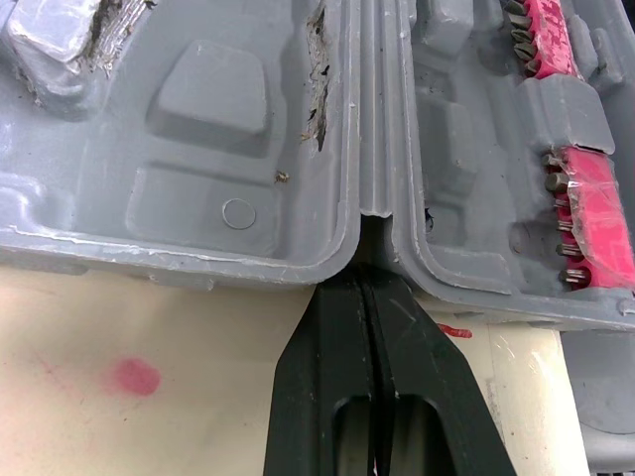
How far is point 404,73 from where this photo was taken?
100 mm

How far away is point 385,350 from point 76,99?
3.40 inches

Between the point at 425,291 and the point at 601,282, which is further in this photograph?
the point at 601,282

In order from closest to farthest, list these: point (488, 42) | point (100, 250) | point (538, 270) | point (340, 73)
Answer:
point (100, 250) → point (340, 73) → point (538, 270) → point (488, 42)

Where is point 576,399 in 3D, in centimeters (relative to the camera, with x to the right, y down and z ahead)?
(8.6, 5.5, 13.2)

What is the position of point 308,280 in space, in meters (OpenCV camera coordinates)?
(-0.003, 0.008, 0.076)

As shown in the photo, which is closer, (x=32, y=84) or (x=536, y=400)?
(x=32, y=84)

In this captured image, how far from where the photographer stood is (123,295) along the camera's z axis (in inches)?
3.49

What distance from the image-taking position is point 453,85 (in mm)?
136

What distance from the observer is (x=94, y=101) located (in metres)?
0.091

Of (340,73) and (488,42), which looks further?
(488,42)

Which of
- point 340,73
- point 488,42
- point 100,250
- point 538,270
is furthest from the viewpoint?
point 488,42

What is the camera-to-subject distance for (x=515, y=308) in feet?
0.303

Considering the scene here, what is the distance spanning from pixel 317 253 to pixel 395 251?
0.052 ft

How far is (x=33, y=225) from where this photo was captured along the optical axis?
68 mm

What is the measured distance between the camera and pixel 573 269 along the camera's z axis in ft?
0.377

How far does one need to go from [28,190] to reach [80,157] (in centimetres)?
2.1

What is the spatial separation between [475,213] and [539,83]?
57 millimetres

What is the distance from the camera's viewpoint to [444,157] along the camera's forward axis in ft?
0.382

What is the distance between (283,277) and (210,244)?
0.082 ft

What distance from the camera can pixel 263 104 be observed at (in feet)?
0.339

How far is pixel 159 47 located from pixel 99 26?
0.045 ft

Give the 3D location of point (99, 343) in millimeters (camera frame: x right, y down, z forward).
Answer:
(-48, 23, 85)
